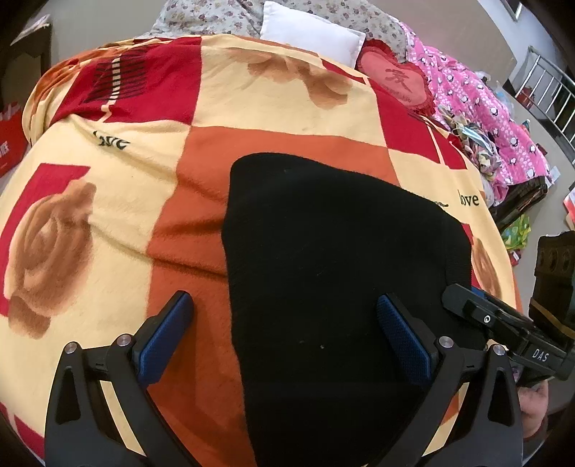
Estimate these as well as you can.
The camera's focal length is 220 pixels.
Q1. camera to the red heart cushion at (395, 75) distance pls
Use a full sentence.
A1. Looking through the camera, the red heart cushion at (395, 75) is about 25.2 inches away.

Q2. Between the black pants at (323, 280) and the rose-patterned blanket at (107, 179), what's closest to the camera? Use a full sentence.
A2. Between the rose-patterned blanket at (107, 179) and the black pants at (323, 280), the nearer to the camera turns out to be the black pants.

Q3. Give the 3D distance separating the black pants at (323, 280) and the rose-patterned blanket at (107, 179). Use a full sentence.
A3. Going straight from the black pants at (323, 280) to the rose-patterned blanket at (107, 179) covers 6.9 inches.

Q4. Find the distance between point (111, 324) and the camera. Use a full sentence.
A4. Measured from the camera, point (111, 324) is 3.5 inches away.

